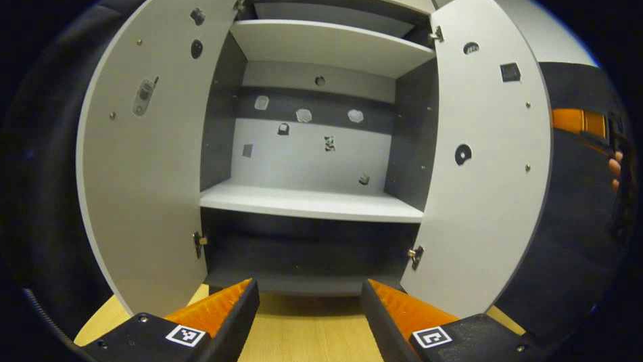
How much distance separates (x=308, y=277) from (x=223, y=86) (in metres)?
0.525

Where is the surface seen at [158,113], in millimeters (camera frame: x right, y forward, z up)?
(-193, 193, 96)

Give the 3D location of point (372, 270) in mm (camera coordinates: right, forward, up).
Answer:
(126, 469, -244)

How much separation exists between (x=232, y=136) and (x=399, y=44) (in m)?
0.524

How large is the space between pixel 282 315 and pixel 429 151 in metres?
0.556

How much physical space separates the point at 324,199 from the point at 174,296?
37.9 centimetres

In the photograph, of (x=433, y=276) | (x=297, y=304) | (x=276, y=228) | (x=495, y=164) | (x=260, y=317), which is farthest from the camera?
(x=276, y=228)

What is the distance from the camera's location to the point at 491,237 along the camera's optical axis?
8.66 inches

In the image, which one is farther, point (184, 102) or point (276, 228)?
point (276, 228)

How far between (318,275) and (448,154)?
0.391 m

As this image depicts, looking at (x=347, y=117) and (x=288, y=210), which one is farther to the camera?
(x=347, y=117)

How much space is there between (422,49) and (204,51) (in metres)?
0.454

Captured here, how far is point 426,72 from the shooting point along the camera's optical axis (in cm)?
43.2

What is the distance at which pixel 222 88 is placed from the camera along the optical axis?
0.418 m

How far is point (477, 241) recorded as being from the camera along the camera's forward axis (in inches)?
9.63

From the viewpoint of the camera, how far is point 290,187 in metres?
0.645

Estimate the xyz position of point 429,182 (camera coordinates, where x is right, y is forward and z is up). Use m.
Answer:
(0.227, 0.417, -0.001)

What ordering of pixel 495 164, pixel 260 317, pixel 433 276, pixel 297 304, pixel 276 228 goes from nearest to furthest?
pixel 495 164, pixel 433 276, pixel 260 317, pixel 297 304, pixel 276 228

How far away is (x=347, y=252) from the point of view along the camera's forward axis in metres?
0.558

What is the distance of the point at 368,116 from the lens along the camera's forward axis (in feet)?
2.050

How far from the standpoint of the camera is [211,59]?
0.289 metres

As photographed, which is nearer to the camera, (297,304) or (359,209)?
(359,209)

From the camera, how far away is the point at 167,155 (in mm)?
235
